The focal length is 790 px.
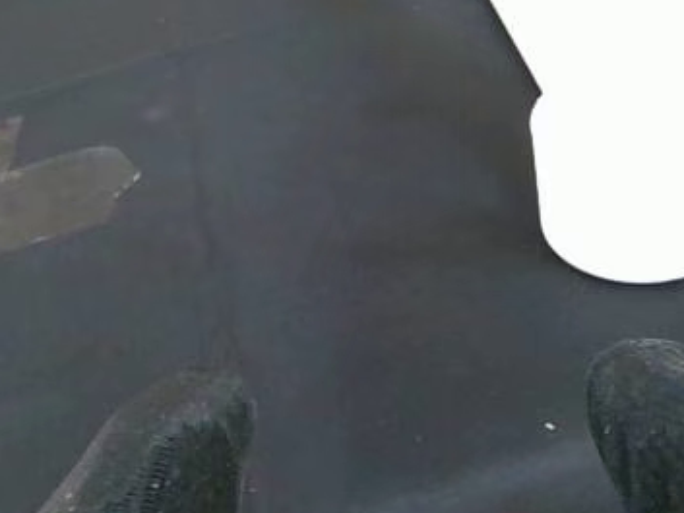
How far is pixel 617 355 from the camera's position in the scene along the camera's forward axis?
94 mm

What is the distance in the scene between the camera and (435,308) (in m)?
0.256

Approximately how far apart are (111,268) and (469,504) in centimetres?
16.5

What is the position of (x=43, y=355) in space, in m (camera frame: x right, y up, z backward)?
(-0.102, -0.034, -0.276)

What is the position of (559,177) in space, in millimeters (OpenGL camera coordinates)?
(63, 23, -234)

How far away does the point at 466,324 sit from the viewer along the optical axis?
9.76 inches

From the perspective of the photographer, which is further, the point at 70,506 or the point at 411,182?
the point at 411,182

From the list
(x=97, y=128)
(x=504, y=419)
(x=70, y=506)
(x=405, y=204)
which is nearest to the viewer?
(x=70, y=506)

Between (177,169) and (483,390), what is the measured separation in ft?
0.580

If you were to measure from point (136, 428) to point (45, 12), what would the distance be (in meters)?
0.502

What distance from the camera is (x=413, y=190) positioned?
0.989ft

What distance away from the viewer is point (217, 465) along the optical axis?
84mm

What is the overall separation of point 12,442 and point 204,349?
0.214 feet

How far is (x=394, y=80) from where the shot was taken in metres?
0.365

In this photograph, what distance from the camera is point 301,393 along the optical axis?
0.240 metres

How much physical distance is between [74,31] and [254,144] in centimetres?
20.0

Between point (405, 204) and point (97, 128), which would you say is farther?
point (97, 128)

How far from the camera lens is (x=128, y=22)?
0.477 metres

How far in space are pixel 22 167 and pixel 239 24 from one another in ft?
0.467

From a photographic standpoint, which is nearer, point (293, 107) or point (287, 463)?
point (287, 463)

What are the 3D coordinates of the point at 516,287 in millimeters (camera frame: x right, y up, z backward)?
(55, -10, -255)

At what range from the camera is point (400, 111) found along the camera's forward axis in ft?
1.132

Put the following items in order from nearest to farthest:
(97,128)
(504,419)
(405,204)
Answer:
(504,419) → (405,204) → (97,128)
